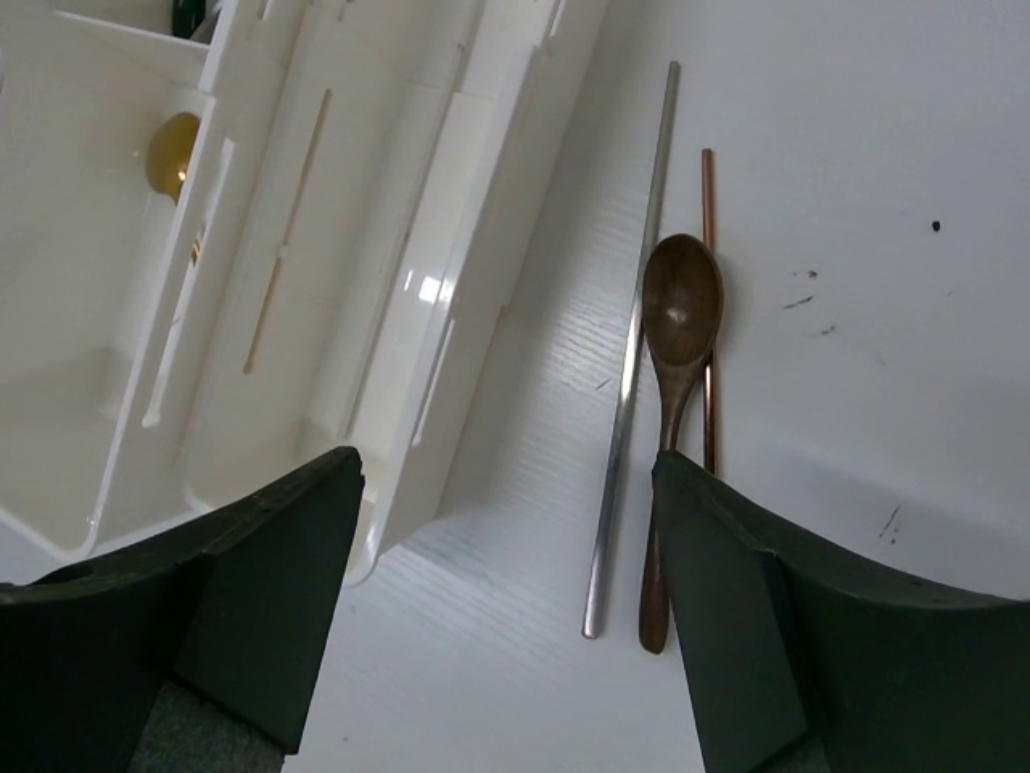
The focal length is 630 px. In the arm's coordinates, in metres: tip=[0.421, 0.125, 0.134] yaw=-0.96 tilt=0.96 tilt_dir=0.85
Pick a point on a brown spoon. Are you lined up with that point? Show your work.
Brown spoon: pixel (681, 274)
Where the gripper would land if lowered vertically: (608, 443)
Gap right in the image ~ 0.032 m
Gap up in the image ~ 0.063 m
Image right, in the arm's axes = (cos(yaw), sin(yaw)) = (cos(-0.96), sin(-0.96)) = (0.574, -0.819)
Image up, in the arm's axes = (-sin(yaw), cos(yaw)) = (0.819, 0.574)
Move = gap right * image right + gap up * image up = 0.032 * (0.574, -0.819) + 0.063 * (0.819, 0.574) = (0.070, 0.010) m
Target = tip + move = (0.421, 0.125) + (0.070, 0.010) = (0.491, 0.135) m
Distance to move = sqrt(0.070**2 + 0.010**2) = 0.071 m
Lined up (within 0.02 m)? 0.071 >= 0.02, so no
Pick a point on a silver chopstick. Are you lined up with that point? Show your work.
Silver chopstick: pixel (628, 387)
Where the gripper would land if lowered vertically: (608, 443)
Gap right in the image ~ 0.008 m
Gap up in the image ~ 0.022 m
Image right, in the arm's axes = (cos(yaw), sin(yaw)) = (cos(-0.96), sin(-0.96)) = (0.574, -0.819)
Image up, in the arm's axes = (-sin(yaw), cos(yaw)) = (0.819, 0.574)
Move = gap right * image right + gap up * image up = 0.008 * (0.574, -0.819) + 0.022 * (0.819, 0.574) = (0.023, 0.006) m
Target = tip + move = (0.421, 0.125) + (0.023, 0.006) = (0.444, 0.131) m
Distance to move = sqrt(0.023**2 + 0.006**2) = 0.024 m
Lined up (within 0.02 m)? 0.024 >= 0.02, so no
